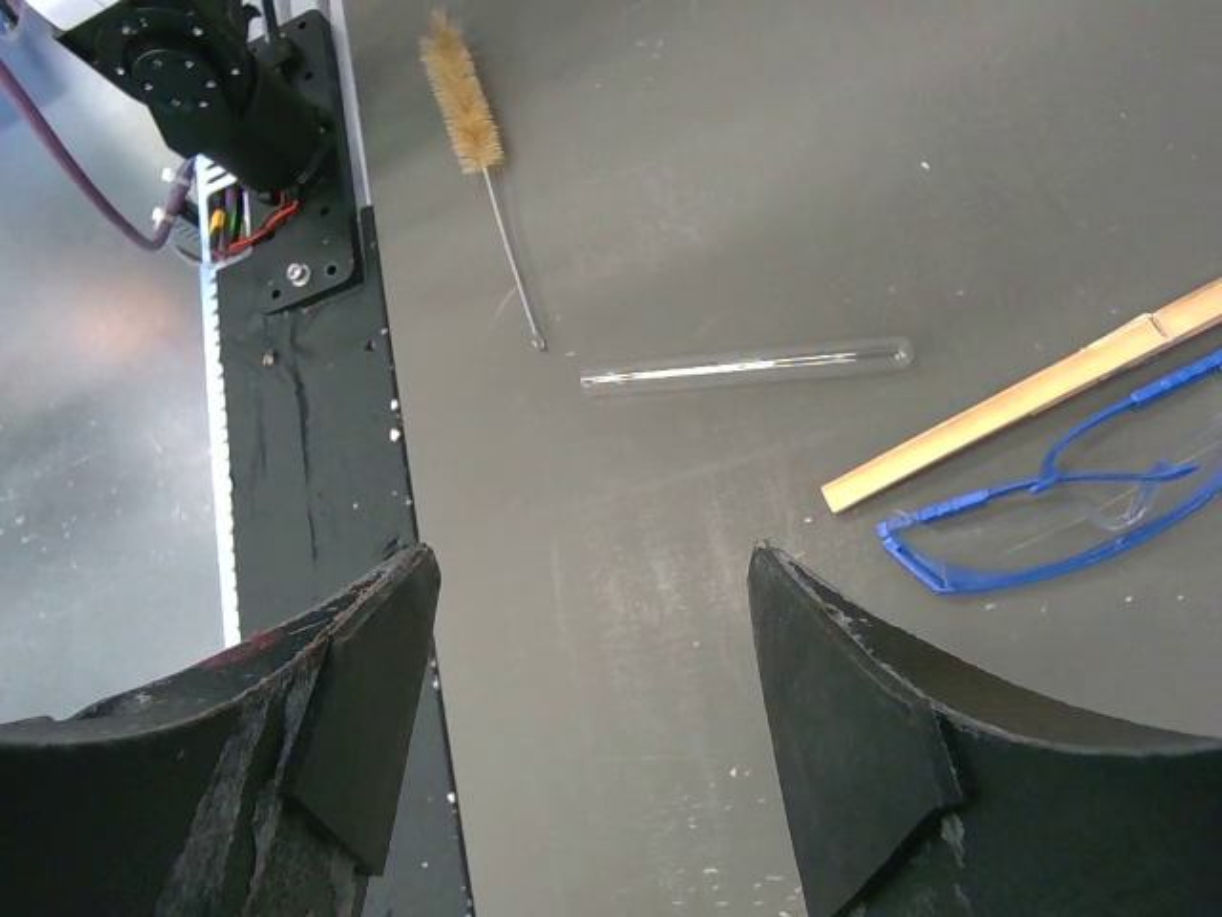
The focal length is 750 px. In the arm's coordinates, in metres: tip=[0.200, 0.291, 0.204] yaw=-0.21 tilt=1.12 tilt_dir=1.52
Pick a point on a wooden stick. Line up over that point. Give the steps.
Wooden stick: at (1148, 335)
Where the gripper would land: (733, 604)
Error right in the image ≈ 0.165 m
Error up in the image ≈ 0.096 m
Image right, in the arm's axes = (cos(yaw), sin(yaw)) = (cos(-0.21), sin(-0.21)) = (0.978, -0.208)
Image up, in the arm's axes = (-sin(yaw), cos(yaw)) = (0.208, 0.978)
Move = error right · image right + error up · image up = 0.165 · (0.978, -0.208) + 0.096 · (0.208, 0.978) = (0.181, 0.060) m
Goal = tip + move = (0.200, 0.291) + (0.181, 0.060) = (0.381, 0.351) m
Distance to move = √(0.181² + 0.060²) = 0.191 m
Already lined up (within 0.02 m)? 0.191 ≥ 0.02, so no
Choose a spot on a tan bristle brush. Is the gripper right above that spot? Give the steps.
Tan bristle brush: at (443, 48)
Where the gripper would land: (733, 604)
Error right in the image ≈ -0.147 m
Error up in the image ≈ 0.308 m
Image right, in the arm's axes = (cos(yaw), sin(yaw)) = (cos(-0.21), sin(-0.21)) = (0.978, -0.208)
Image up, in the arm's axes = (-sin(yaw), cos(yaw)) = (0.208, 0.978)
Move = error right · image right + error up · image up = -0.147 · (0.978, -0.208) + 0.308 · (0.208, 0.978) = (-0.080, 0.332) m
Goal = tip + move = (0.200, 0.291) + (-0.080, 0.332) = (0.120, 0.623) m
Distance to move = √((-0.080)² + 0.332²) = 0.342 m
Lined up (within 0.02 m)? 0.342 ≥ 0.02, so no
